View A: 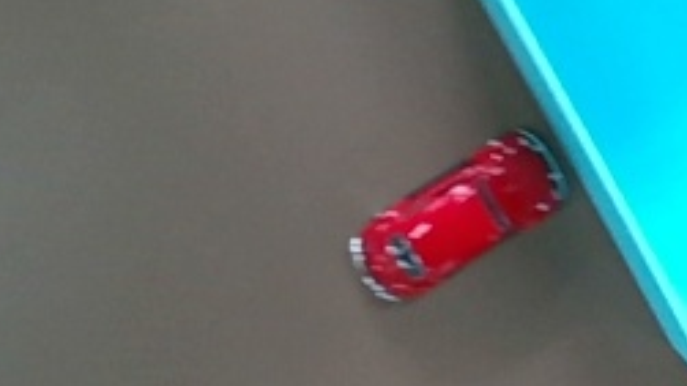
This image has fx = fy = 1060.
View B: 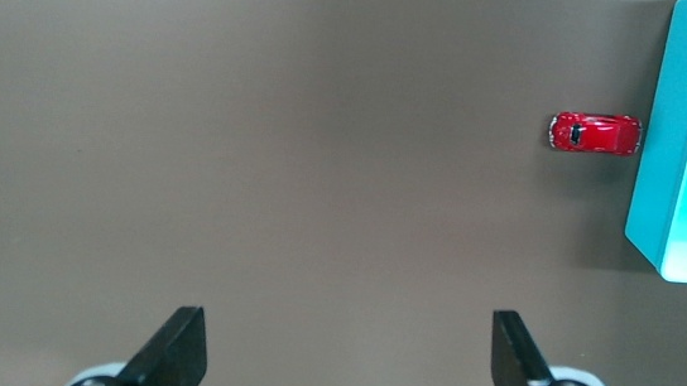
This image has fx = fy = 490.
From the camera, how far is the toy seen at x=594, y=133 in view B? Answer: 56.8 cm.
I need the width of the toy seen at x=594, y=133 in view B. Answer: 4.3 cm.
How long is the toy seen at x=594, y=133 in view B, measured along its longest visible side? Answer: 10.8 cm.
